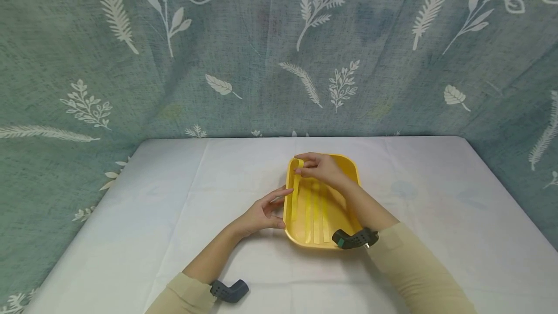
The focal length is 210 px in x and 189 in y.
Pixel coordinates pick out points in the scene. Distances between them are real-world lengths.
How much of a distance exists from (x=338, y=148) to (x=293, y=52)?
31.8 cm

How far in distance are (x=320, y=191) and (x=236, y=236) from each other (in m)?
0.223

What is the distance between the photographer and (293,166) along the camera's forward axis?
1.651 ft

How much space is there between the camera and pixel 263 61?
48.9 cm

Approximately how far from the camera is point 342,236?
36.2 centimetres

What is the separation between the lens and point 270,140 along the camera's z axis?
676 millimetres

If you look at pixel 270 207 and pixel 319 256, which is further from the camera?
pixel 270 207

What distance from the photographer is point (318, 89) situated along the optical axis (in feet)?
1.859

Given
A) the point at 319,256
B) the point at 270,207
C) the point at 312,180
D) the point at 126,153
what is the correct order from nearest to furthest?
the point at 319,256
the point at 270,207
the point at 312,180
the point at 126,153

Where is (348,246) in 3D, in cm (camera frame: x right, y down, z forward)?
(10.0, 16.9, 35.6)

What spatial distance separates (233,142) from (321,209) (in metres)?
0.363

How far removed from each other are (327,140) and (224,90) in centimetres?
34.4

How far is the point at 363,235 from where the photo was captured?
357 mm

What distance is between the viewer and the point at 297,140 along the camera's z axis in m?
0.676

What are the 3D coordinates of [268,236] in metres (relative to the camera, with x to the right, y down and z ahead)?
(-0.045, 0.191, 0.451)

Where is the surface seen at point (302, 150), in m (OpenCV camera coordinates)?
(0.040, -0.020, 0.643)

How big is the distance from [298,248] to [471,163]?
1.758 feet

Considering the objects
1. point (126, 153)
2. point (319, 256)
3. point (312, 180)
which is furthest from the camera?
point (126, 153)

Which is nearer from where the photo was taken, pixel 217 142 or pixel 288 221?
pixel 288 221

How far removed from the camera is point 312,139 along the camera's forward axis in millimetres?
680

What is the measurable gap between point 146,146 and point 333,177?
0.589 metres

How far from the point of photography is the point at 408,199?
1.671ft

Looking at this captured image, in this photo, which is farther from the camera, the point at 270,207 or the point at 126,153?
the point at 126,153
